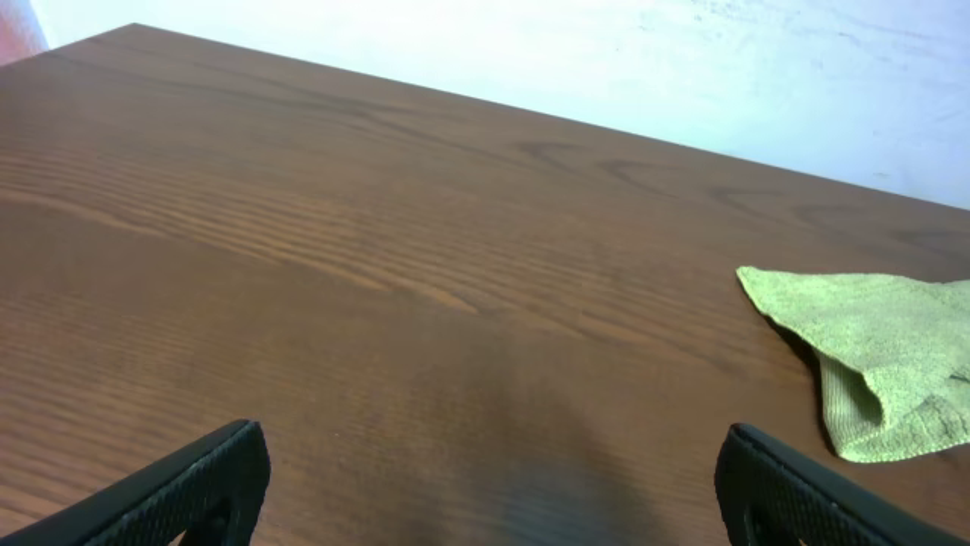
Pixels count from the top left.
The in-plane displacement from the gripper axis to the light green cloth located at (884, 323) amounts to 12 in right and 5 in down.
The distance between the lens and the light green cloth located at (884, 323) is 15 in.
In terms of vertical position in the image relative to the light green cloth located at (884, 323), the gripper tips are further down.
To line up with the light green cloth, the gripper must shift right.
